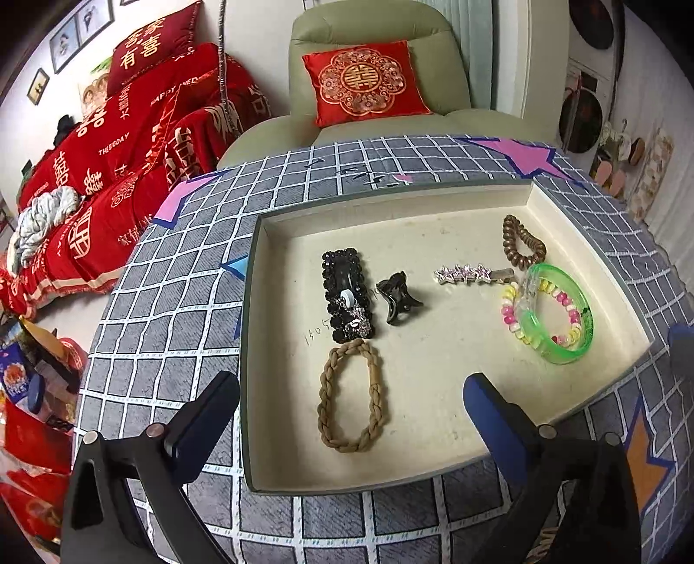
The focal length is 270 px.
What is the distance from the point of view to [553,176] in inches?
11.77

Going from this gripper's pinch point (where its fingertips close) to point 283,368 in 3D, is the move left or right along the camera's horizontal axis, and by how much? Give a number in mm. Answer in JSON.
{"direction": "left", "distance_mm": 42}

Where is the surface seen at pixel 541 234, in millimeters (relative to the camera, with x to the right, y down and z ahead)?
(193, -63, 216)

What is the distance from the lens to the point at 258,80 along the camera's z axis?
107.6cm

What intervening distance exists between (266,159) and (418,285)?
1.138 ft

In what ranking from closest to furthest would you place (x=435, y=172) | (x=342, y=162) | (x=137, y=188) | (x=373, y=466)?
(x=373, y=466)
(x=435, y=172)
(x=342, y=162)
(x=137, y=188)

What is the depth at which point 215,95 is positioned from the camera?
70.8cm

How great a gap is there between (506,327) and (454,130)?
0.720m

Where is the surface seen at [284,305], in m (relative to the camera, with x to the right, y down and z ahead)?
(-0.048, 0.006, 0.192)

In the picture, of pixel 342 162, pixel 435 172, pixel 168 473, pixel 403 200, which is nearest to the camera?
pixel 168 473

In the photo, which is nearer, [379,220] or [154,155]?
[379,220]

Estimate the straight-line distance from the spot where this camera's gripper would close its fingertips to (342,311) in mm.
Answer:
50

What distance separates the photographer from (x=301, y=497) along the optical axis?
0.116 m

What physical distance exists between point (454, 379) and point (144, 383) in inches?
9.18

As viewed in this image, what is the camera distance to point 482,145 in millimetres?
353

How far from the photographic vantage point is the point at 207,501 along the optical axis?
0.112m

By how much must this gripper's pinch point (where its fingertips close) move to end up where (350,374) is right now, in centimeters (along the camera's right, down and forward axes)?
(0.0, 1.2, 2.6)

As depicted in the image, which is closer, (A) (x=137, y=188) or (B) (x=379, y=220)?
(B) (x=379, y=220)

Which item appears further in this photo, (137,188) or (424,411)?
(137,188)

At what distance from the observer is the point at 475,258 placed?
0.202 metres

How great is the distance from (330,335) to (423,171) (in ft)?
0.806

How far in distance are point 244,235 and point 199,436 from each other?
226 mm

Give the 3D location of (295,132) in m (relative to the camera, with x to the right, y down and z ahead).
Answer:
(-0.161, -0.485, 0.671)

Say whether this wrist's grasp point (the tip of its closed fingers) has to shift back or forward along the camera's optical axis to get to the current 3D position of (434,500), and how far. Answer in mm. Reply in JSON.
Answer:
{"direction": "back", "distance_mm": 22}

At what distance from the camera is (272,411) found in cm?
14.0

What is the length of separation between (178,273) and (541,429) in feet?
1.001

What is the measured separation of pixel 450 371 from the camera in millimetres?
150
